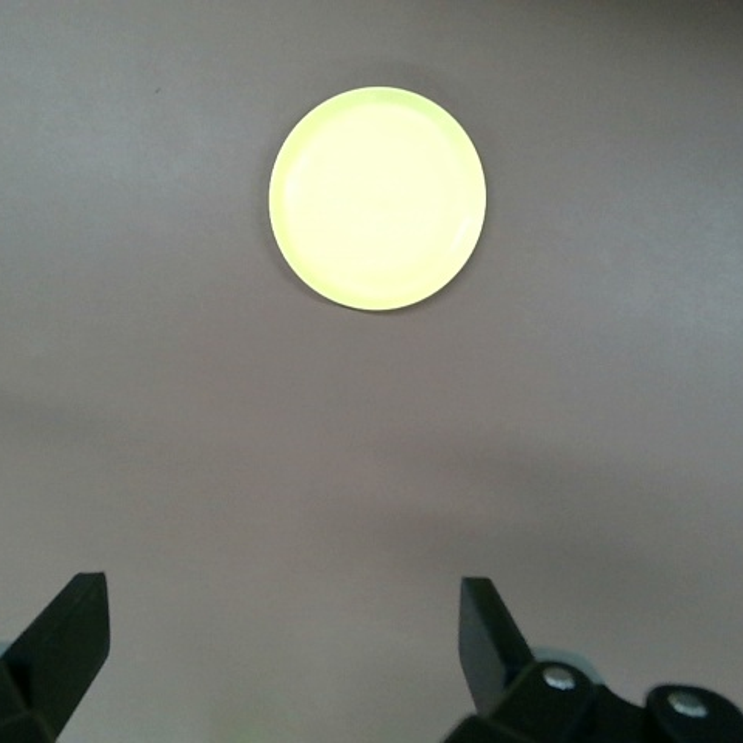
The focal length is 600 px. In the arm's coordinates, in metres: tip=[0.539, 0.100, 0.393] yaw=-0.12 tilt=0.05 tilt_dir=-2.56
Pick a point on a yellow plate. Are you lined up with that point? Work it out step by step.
Yellow plate: pixel (376, 192)
Going straight down, the gripper lands at: (329, 376)
Offset right in the picture ≈ 0.043 m
Offset up in the picture ≈ 0.162 m
Picture right, in the arm's axes = (cos(yaw), sin(yaw)) = (cos(-0.12), sin(-0.12)) = (0.993, -0.120)
Picture up, in the arm's axes = (-sin(yaw), cos(yaw)) = (0.120, 0.993)
Move = offset right * picture right + offset up * picture up = 0.043 * (0.993, -0.120) + 0.162 * (0.120, 0.993) = (0.062, 0.156) m
Target = tip + move = (0.539, 0.100) + (0.062, 0.156) = (0.601, 0.256) m
Distance to move = sqrt(0.062^2 + 0.156^2) = 0.168 m
Lined up (within 0.02 m)? 0.168 >= 0.02, so no
